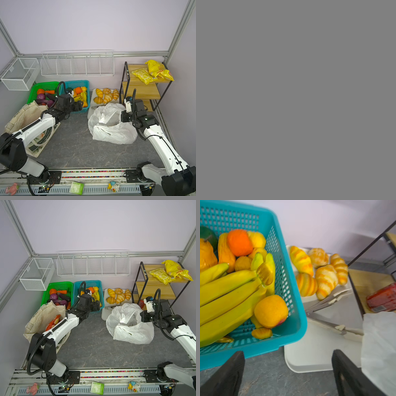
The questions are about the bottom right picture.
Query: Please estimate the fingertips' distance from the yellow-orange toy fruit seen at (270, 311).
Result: 125 millimetres
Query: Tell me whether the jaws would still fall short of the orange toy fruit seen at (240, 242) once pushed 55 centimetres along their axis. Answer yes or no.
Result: no
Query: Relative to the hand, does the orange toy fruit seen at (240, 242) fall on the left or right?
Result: left
